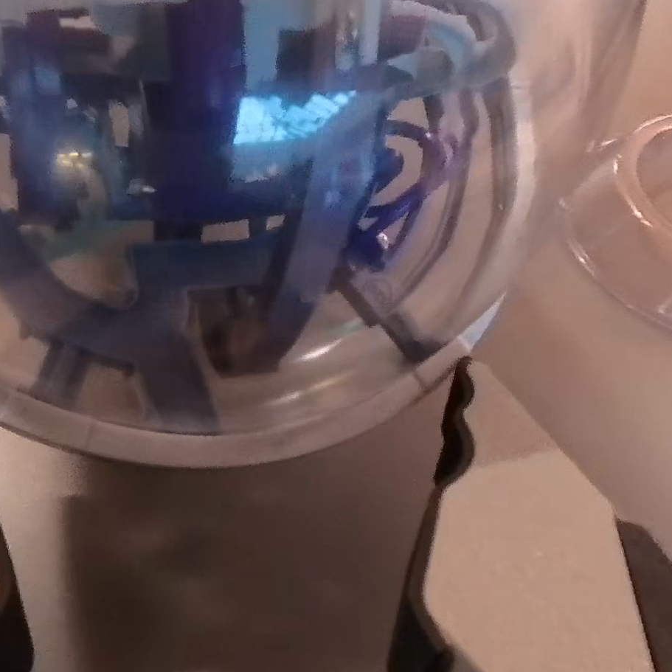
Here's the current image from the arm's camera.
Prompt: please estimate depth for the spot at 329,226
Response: 0.087 m

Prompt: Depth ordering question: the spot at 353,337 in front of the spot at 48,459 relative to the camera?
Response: yes

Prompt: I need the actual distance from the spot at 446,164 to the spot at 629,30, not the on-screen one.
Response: 0.043 m

